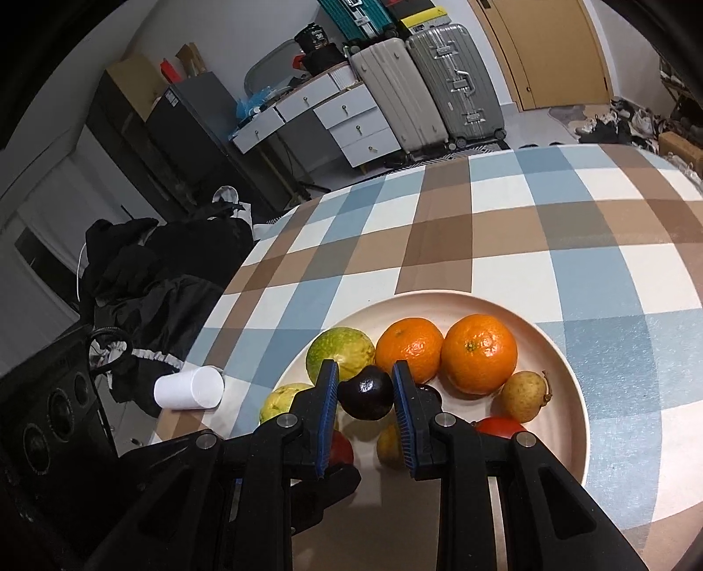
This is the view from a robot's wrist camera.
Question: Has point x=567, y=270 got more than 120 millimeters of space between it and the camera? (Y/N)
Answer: Y

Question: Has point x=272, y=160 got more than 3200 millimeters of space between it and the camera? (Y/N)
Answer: N

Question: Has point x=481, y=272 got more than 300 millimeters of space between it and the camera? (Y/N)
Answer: N

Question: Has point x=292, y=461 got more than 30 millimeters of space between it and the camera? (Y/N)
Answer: Y

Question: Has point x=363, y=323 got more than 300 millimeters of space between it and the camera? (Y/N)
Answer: N

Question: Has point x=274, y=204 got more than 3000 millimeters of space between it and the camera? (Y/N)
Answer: N

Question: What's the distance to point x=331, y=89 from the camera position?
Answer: Around 1207 millimeters

